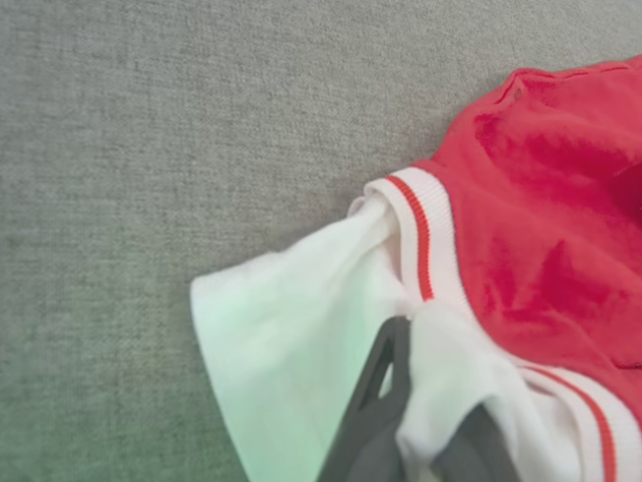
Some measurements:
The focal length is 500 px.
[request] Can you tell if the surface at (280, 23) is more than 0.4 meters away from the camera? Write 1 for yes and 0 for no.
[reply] 0
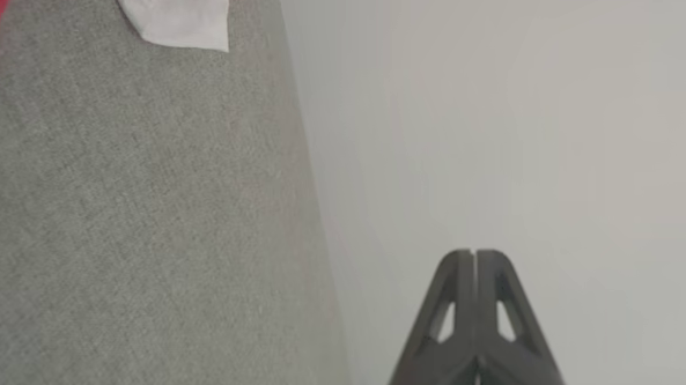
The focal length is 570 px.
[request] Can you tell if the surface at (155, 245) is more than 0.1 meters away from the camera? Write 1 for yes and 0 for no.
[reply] 1
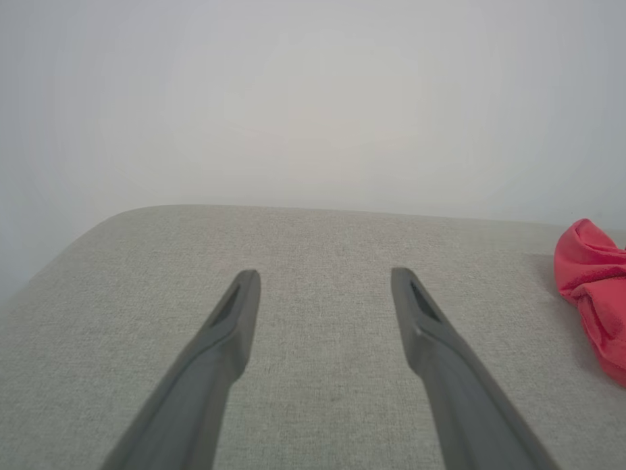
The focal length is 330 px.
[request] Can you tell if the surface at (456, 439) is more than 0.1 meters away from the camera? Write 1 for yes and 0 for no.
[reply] 0
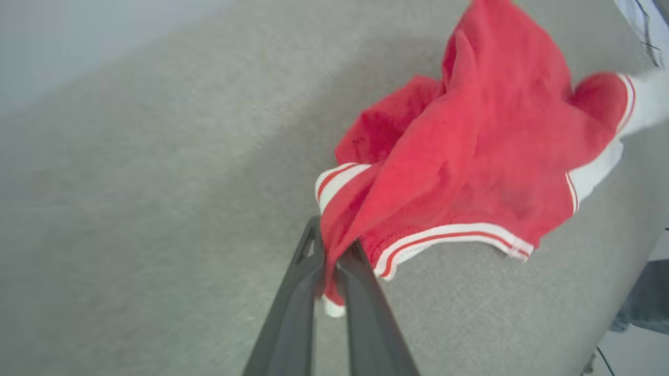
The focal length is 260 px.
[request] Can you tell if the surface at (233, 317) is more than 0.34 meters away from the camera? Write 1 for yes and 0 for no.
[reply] 0
